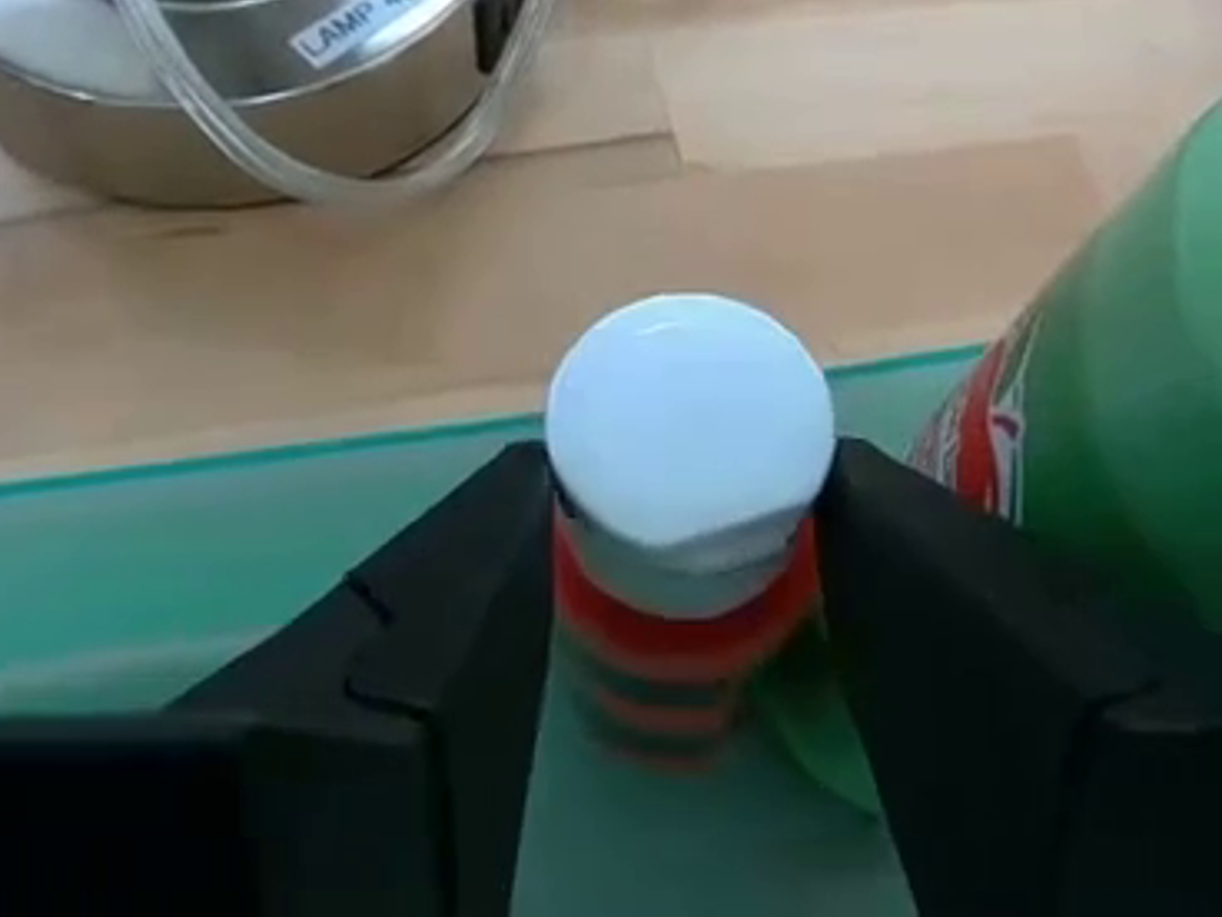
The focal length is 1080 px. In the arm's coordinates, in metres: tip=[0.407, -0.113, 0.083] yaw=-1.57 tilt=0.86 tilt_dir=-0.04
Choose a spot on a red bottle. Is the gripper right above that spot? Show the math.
Red bottle: pixel (689, 593)
Going straight down, the gripper lands at: (708, 493)
Gap right in the image ≈ -0.003 m
Gap up in the image ≈ -0.010 m
Image right, in the arm's axes = (cos(yaw), sin(yaw)) = (cos(-1.57), sin(-1.57)) = (0.001, -1.000)
Image up, in the arm's axes = (-sin(yaw), cos(yaw)) = (1.000, 0.001)
Move = gap right * image right + gap up * image up = -0.003 * (0.001, -1.000) + (-0.010) * (1.000, 0.001) = (-0.010, 0.003) m
New position = tip + move = (0.407, -0.113) + (-0.010, 0.003) = (0.397, -0.110) m
Distance to move = sqrt((-0.010)^2 + 0.003^2) = 0.010 m
Lined up (within 0.02 m)? 0.010 < 0.02, so yes
